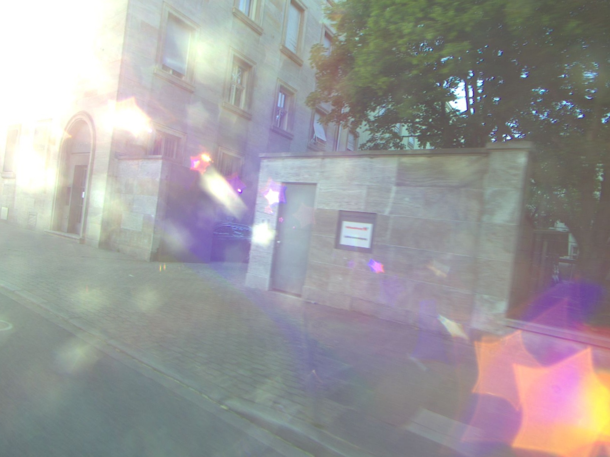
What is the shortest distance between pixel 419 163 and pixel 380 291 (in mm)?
2415

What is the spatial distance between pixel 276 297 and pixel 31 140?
603 inches

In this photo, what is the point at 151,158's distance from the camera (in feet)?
38.8

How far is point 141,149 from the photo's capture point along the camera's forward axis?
13.7m

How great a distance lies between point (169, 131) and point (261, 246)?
792 centimetres

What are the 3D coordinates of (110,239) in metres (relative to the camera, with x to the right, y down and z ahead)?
(-6.68, 0.37, 12.95)

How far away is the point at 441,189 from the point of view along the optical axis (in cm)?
666

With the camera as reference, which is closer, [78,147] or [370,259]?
[370,259]

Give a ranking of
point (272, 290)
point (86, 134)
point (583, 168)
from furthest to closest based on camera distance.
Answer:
point (86, 134), point (272, 290), point (583, 168)

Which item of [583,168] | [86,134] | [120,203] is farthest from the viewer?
[86,134]

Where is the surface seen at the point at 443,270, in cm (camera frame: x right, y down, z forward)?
(243, 70, 655)

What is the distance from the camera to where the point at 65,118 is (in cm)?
1494

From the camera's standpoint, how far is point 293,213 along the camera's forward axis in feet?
28.2

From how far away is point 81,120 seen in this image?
14.1 meters

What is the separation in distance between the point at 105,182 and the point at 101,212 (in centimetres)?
99

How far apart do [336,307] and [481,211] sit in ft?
10.6

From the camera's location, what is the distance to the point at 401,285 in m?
6.93

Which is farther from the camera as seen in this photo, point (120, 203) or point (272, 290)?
point (120, 203)

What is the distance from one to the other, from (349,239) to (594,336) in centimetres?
422

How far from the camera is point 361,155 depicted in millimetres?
7629

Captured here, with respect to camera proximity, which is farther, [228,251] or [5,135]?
[5,135]

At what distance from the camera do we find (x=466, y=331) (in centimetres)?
618

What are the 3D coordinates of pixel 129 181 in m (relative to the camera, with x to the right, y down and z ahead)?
(-5.82, -1.48, 12.53)
